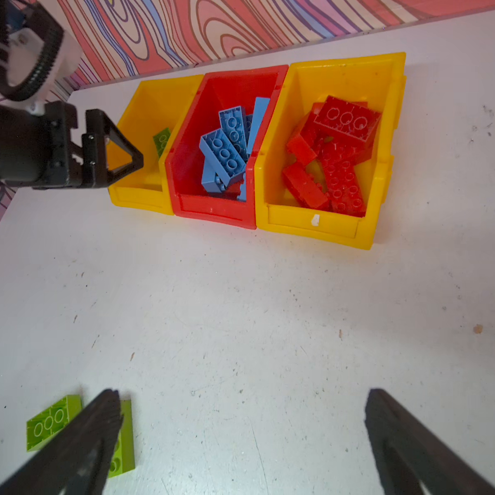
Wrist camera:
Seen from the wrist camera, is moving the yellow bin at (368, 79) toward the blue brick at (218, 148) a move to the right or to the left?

left

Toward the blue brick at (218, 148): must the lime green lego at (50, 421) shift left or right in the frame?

right

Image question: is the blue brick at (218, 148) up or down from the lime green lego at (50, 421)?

up

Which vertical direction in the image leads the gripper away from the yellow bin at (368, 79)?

down

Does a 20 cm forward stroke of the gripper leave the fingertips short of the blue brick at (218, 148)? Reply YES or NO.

YES

